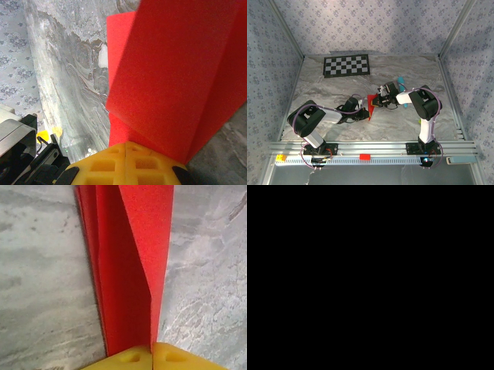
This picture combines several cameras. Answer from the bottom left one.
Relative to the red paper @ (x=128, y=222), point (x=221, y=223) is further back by 0.053 meters.
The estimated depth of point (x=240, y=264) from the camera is 0.154 meters.
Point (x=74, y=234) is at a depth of 0.074 meters.
